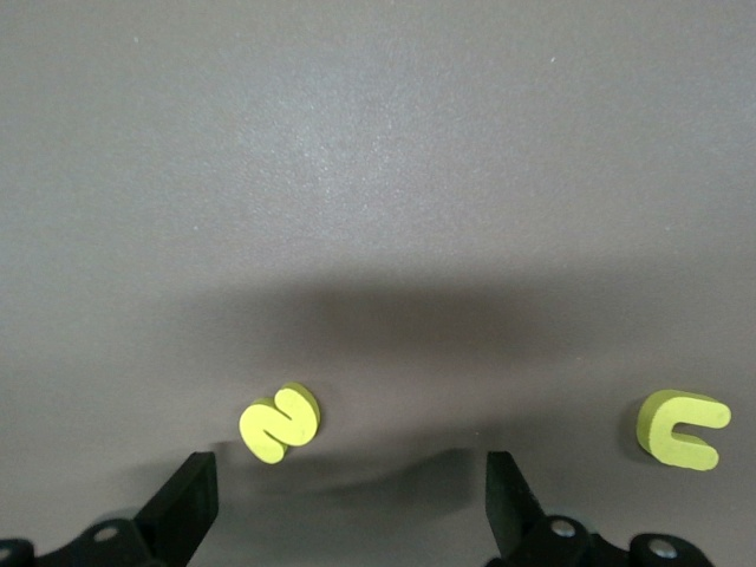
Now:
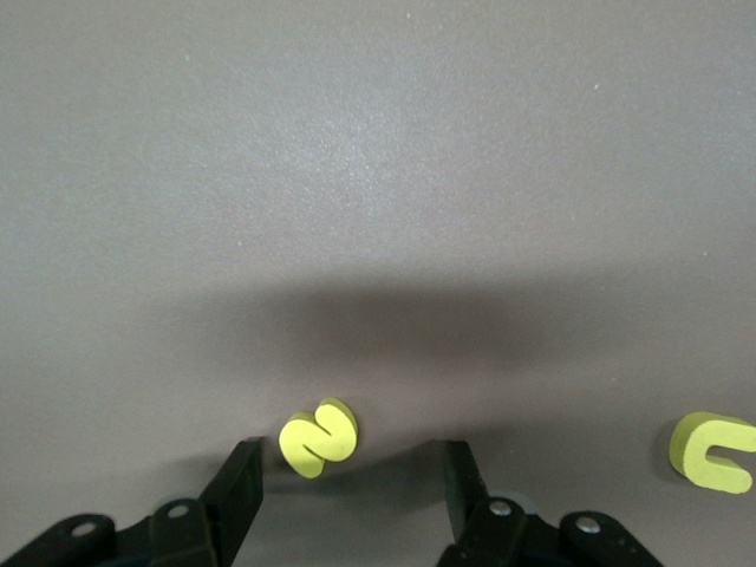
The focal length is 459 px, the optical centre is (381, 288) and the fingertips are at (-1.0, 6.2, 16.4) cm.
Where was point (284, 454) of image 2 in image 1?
[244, 440]
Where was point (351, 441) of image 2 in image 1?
[312, 425]
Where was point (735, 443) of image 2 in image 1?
[700, 419]
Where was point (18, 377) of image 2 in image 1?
out of view
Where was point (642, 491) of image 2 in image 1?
[613, 474]
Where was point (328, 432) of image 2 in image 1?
[289, 417]
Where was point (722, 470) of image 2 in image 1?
[688, 447]
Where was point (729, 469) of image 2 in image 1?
[695, 446]
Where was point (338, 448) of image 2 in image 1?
[299, 433]
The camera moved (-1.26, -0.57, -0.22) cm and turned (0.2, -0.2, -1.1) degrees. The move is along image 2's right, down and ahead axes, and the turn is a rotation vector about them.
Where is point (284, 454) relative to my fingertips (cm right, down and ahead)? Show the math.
Match in image 1: (244, 440)
Lens distortion: small
Corrected for the turn = (244, 440) rotated by (-0.2, 0.2, 1.1) degrees = (243, 439)
Shift in x = 243 - 284 = -41 px
Pixels from centre = 243 - 381 = -138 px
Depth = (focal length * move right - pixels from centre * move ahead) / shift = (459 * (-1.26) - (-138) * (-0.22)) / (-41) = (-578.34 - 30.36) / (-41) = -608.7 / (-41) = 14.8 cm
Right of the camera = (x - centre x) * depth / focal length = (284 - 381) * 14.8 / 459 = -3.1 cm
Down from the camera = (y - centre y) * depth / focal length = (454 - 288) * 14.8 / 459 = 5.4 cm
From the fingertips = (right, down, depth) - fingertips = (-3.1, 5.4, 14.8) - (-1.0, 6.2, 16.4) = (-2.1, -0.8, -1.6) cm
If I closed now, would that point be between the fingertips? maybe
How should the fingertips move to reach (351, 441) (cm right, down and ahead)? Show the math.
Match in image 1: (312, 425)
Lens distortion: small
Corrected for the turn = (312, 425) rotated by (-0.2, 0.2, 1.1) degrees = (311, 425)
Shift in x = 311 - 351 = -40 px
Pixels from centre = 311 - 381 = -70 px
Depth = (focal length * move right - pixels from centre * move ahead) / shift = (459 * (-1.26) - (-70) * (-0.22)) / (-40) = (-578.34 - 15.4) / (-40) = -593.74 / (-40) = 14.8 cm
Right of the camera = (x - centre x) * depth / focal length = (351 - 381) * 14.8 / 459 = -1.0 cm
Down from the camera = (y - centre y) * depth / focal length = (441 - 288) * 14.8 / 459 = 4.9 cm
From the fingertips = (right, down, depth) - fingertips = (-1.0, 4.9, 14.8) - (-1.0, 6.2, 16.4) = (0.0, -1.3, -1.6) cm
If I closed now, would that point be between the fingertips? maybe
